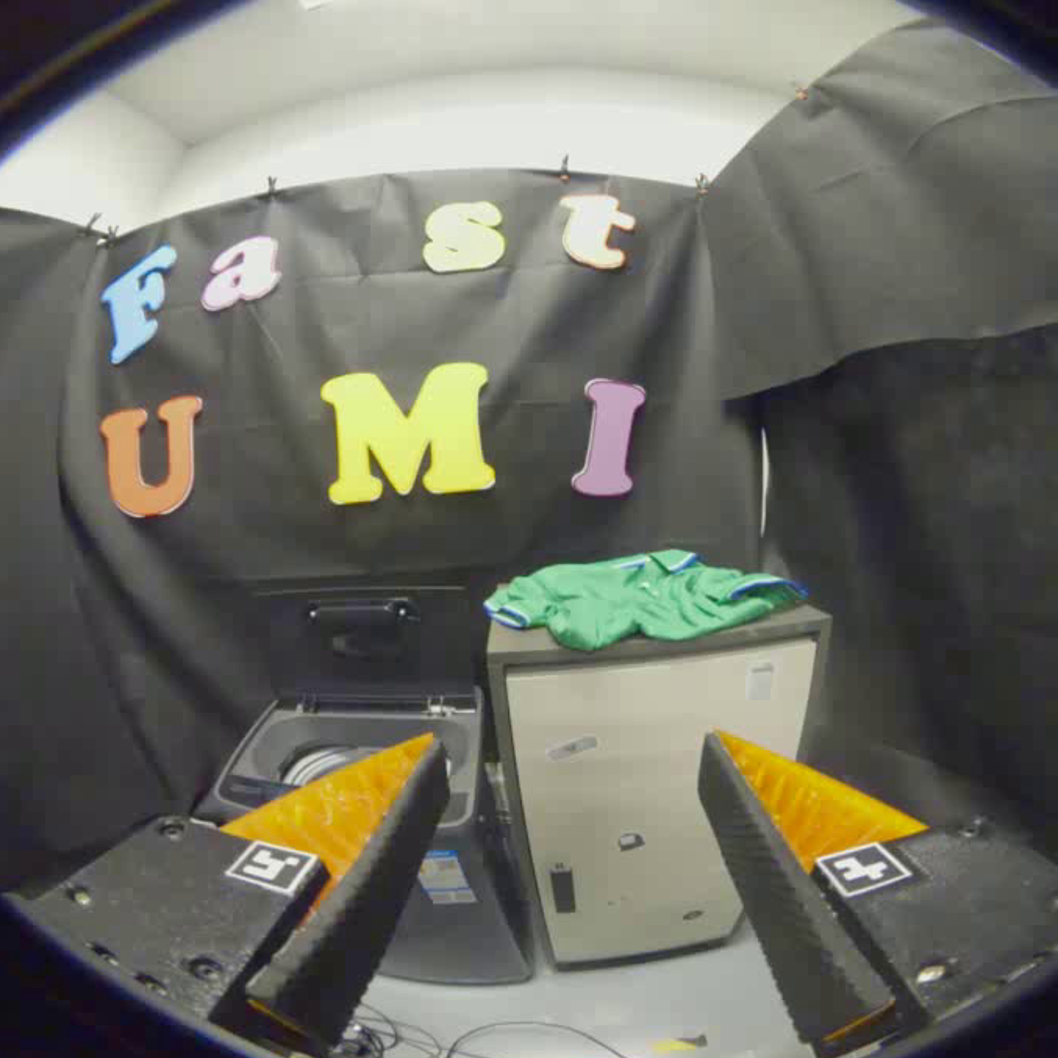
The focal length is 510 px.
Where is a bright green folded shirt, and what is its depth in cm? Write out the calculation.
Location: (636, 597)
Edges: (489, 618), (790, 581)
Apparent span = √((790 - 489)² + (618 - 581)²) = 303 px
Real span ≈ 36.6 cm
Depth = focal length · real span / apparent span = 510 · 36.6 / 303 = 61.6 cm
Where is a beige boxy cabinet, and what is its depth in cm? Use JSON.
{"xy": [647, 789], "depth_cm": 60.2}
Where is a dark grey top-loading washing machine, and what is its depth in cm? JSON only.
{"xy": [346, 747], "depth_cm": 76.4}
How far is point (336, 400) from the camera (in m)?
0.975
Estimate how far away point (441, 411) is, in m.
1.034
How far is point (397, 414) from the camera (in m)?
1.013
